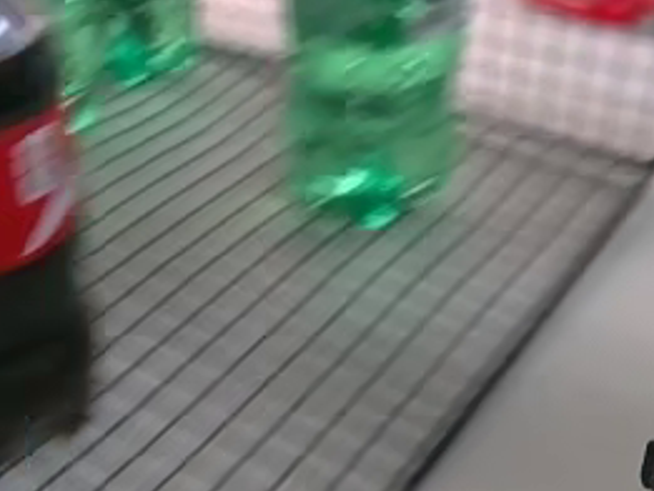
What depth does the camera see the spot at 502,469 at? It's roughly 26.6 cm from the lens.
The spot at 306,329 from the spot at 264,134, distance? Close to 12.7 cm.
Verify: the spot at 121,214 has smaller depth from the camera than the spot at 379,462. No.
